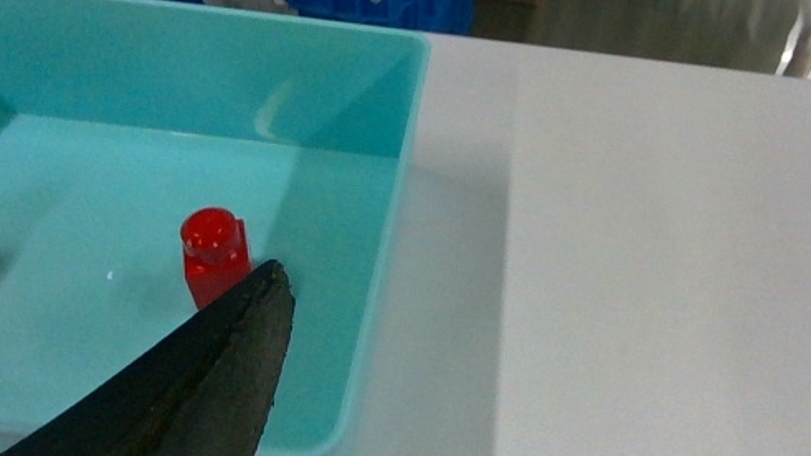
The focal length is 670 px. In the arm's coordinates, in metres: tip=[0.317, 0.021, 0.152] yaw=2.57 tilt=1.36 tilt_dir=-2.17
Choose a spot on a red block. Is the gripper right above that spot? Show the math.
Red block: at (213, 251)
Going straight down, the gripper lands: below the picture
Gap right in the picture ≈ -0.130 m
Gap up in the picture ≈ 0.142 m
Picture right, in the arm's axes = (cos(yaw), sin(yaw)) = (cos(2.57), sin(2.57)) = (-0.841, 0.541)
Picture up, in the arm's axes = (-sin(yaw), cos(yaw)) = (-0.541, -0.841)
Move = gap right × picture right + gap up × picture up = -0.130 × (-0.841, 0.541) + 0.142 × (-0.541, -0.841) = (0.033, -0.190) m
New position = tip + move = (0.317, 0.021) + (0.033, -0.190) = (0.350, -0.169) m
Length of the move = √(0.033² + (-0.190)²) = 0.193 m
Lined up (within 0.02 m)? 0.193 ≥ 0.02, so no
